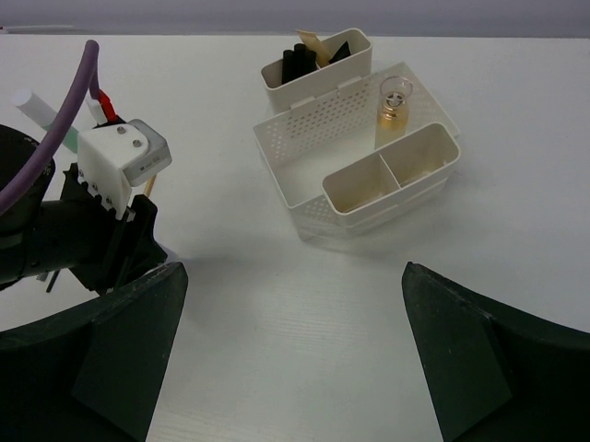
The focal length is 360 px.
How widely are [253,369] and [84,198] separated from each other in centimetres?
25.3

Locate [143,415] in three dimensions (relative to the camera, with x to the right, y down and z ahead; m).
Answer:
(-0.045, 0.060, 0.109)

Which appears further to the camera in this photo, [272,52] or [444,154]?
[272,52]

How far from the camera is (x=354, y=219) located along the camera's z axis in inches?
13.75

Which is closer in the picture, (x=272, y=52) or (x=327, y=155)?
(x=327, y=155)

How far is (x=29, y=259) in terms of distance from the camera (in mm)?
251

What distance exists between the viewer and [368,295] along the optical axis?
422 millimetres

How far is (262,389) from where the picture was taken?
0.40 meters

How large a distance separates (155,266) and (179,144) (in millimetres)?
236

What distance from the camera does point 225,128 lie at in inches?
21.64

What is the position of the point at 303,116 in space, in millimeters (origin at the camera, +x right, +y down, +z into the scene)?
(14, -124, 438)

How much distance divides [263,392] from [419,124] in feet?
1.21

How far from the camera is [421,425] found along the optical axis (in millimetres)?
363

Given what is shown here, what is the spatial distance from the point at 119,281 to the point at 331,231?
22.8 cm

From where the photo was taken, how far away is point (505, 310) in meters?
0.09

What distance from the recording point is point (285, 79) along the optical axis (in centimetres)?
42.1

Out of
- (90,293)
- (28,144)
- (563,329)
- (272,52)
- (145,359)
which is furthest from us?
(272,52)

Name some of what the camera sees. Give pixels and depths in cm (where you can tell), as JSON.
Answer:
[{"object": "amber bottle", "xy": [395, 102], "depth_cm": 40.0}, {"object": "white compartment box", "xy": [303, 194]}]
